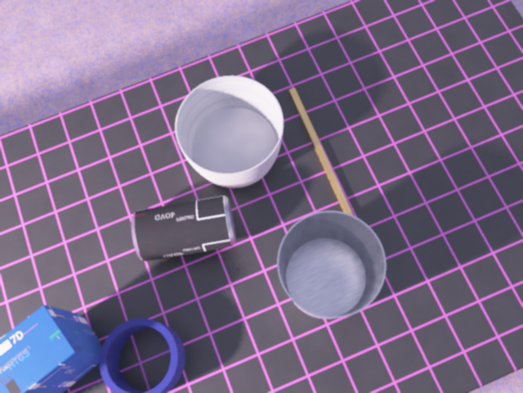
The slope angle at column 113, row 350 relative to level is 90 degrees.
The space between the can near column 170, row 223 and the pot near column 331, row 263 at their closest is 66 millimetres.
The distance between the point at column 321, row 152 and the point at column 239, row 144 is 114 millimetres.
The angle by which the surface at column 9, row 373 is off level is 0 degrees.
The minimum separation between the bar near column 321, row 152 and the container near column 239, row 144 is 42 millimetres.
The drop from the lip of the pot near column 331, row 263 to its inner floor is 95 millimetres.
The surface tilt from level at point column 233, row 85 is 86 degrees.
